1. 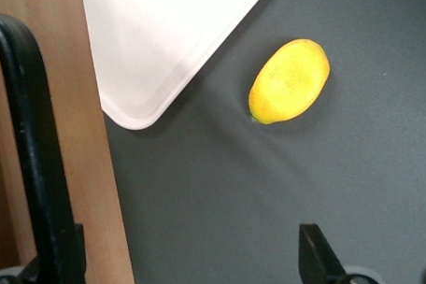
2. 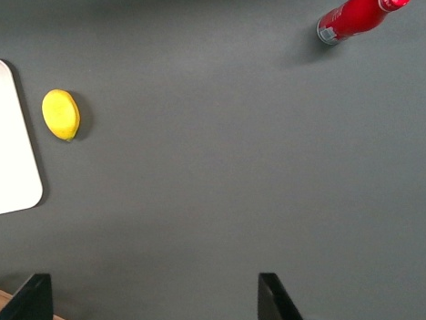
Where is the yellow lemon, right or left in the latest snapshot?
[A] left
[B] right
A
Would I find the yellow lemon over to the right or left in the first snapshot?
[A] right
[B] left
A
